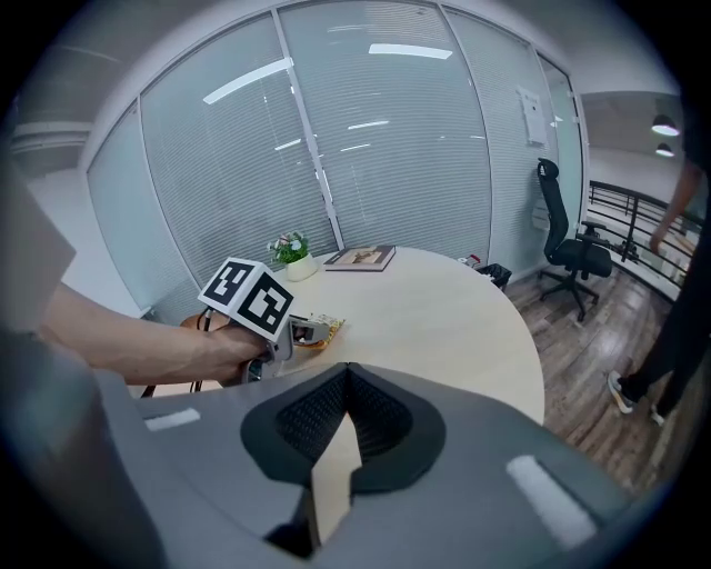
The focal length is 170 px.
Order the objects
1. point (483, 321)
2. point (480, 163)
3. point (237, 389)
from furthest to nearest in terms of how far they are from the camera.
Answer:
point (480, 163), point (483, 321), point (237, 389)

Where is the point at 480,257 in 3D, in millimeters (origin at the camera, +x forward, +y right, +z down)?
(1085, 949, -188)

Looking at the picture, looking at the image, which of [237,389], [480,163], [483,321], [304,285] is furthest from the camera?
[480,163]

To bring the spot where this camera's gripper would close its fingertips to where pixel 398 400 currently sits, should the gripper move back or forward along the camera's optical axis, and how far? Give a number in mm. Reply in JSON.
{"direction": "back", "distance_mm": 44}

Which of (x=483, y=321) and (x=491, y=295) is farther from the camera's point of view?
(x=491, y=295)

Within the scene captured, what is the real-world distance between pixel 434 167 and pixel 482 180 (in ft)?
1.231

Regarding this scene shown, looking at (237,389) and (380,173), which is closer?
(237,389)

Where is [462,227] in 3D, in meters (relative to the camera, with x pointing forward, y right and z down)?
(0.965, 0.712, -0.362)

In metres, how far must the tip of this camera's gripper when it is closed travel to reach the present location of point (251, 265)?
0.142

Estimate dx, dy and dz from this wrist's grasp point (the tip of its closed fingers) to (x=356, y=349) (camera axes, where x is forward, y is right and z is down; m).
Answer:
(0.183, 0.010, 0.068)

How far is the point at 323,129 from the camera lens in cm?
65.6

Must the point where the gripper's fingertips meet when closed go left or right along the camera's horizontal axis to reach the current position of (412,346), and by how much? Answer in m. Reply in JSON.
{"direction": "right", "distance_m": 0.105}

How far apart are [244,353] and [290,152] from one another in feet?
3.074

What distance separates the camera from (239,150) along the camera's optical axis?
65.3 cm

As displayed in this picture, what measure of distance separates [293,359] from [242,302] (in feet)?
0.660

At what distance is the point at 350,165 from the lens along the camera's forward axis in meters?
0.754

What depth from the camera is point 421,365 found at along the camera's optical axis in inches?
9.03

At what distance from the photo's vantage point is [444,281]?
15.31 inches

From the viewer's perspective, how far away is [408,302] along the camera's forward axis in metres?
0.363

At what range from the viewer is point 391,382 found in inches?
3.11

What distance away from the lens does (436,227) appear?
950mm

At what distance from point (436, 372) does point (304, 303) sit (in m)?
0.374

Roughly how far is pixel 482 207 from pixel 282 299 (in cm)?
130.2

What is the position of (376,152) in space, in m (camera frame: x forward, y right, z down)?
(0.735, 0.111, -0.666)

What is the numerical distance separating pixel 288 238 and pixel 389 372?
60.5 centimetres

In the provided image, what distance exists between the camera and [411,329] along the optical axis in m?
0.295

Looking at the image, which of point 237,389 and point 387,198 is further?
point 387,198
